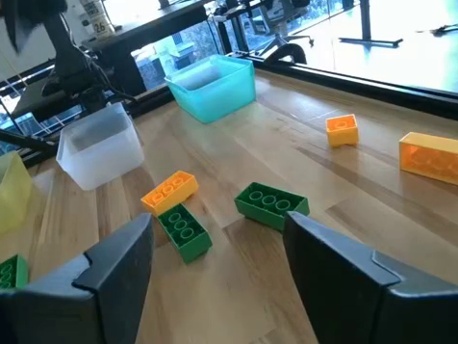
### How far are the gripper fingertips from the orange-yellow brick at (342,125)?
Something like 12.0 in.

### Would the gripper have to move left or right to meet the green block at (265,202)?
Right!

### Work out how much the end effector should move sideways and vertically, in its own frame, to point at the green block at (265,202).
Go 2.3 in right and 3.1 in down.

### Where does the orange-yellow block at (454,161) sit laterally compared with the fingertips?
It's 8.1 in right.

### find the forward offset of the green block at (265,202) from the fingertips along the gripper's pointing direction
6.9 in ahead.

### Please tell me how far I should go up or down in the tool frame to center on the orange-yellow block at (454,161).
Move 1.0 in down.

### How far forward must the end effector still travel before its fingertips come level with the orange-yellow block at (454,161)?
It's 5.7 in.

